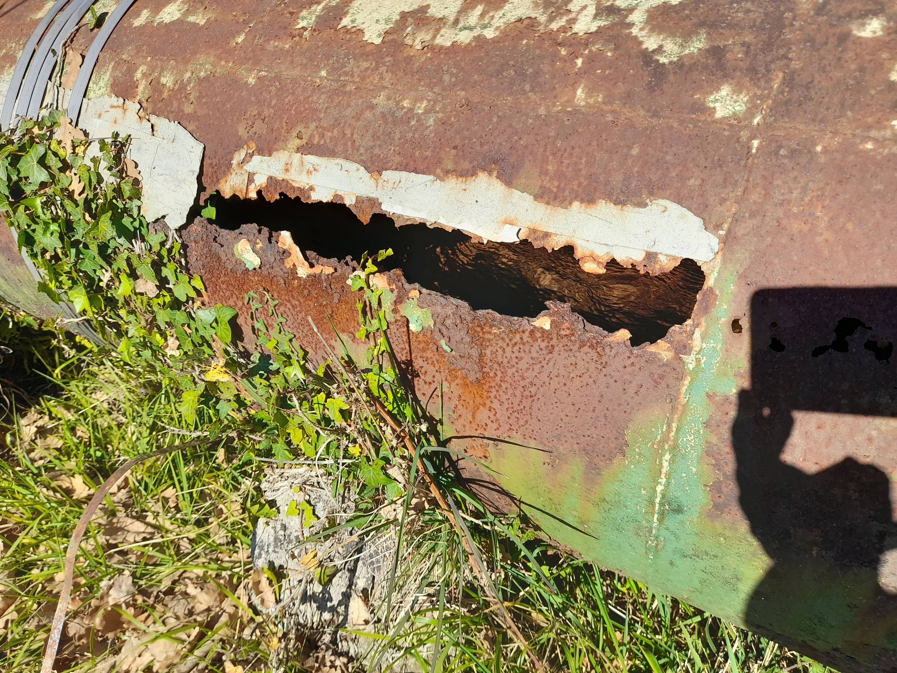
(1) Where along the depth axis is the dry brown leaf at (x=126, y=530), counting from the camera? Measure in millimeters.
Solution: Approximately 939 mm.
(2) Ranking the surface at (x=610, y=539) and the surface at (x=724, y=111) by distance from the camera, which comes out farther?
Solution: That's the surface at (x=610, y=539).
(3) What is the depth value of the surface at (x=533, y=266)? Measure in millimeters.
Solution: Somewhere near 1103 mm.
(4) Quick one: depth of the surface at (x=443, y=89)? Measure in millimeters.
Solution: About 623 mm from the camera.
